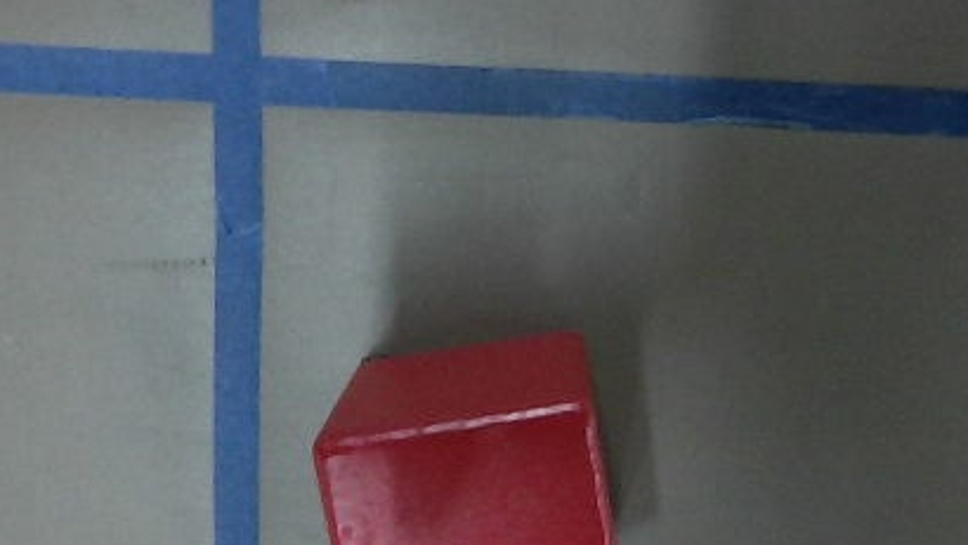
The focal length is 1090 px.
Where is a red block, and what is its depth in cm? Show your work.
Pixel: (459, 458)
Edges: (329, 532), (604, 490)
Apparent size = √((604 - 329)² + (532 - 490)²) = 278 px
Real size ≈ 4.8 cm
Depth = focal length · real size / apparent size = 1090 · 4.8 / 278 = 18.8 cm
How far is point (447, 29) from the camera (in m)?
0.22
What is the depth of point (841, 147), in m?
0.23
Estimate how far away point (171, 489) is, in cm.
23.9
